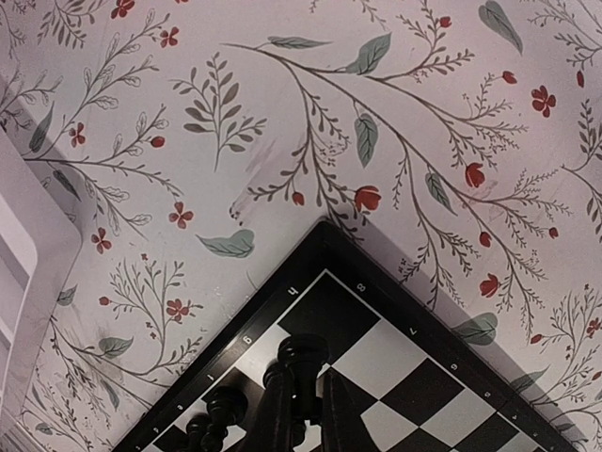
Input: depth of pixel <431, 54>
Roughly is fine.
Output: 5 in
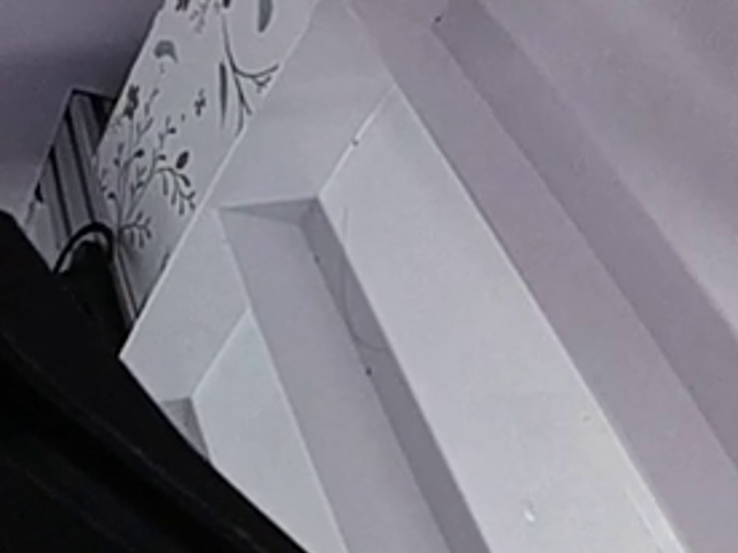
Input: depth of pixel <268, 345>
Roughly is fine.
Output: 10 in
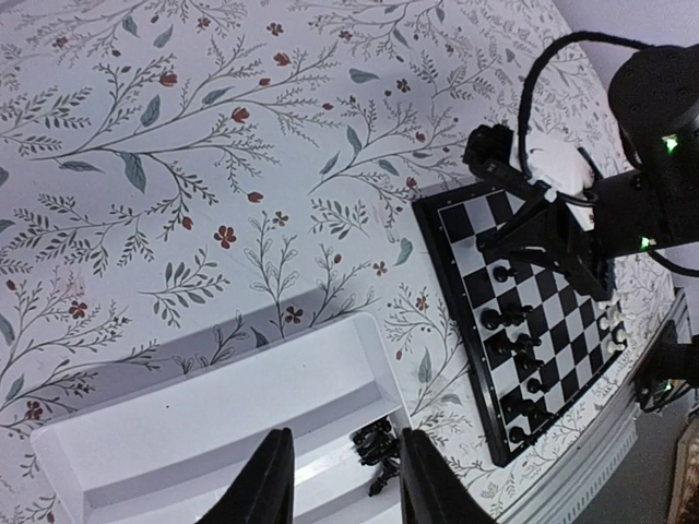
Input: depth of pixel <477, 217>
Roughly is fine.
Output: 13 in
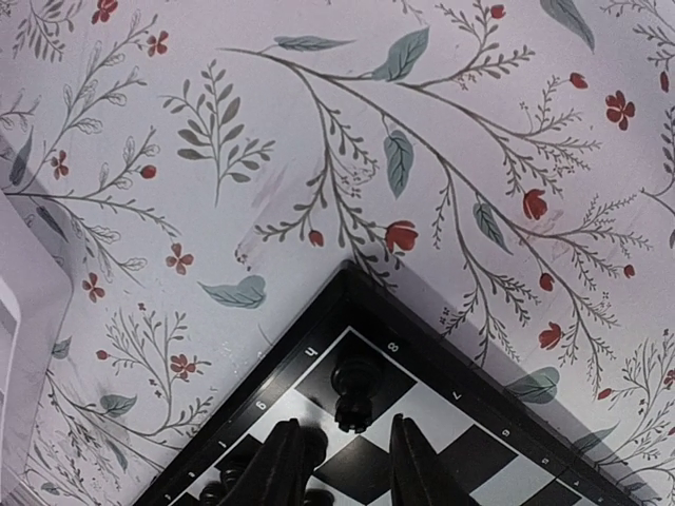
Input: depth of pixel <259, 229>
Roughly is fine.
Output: 5 in
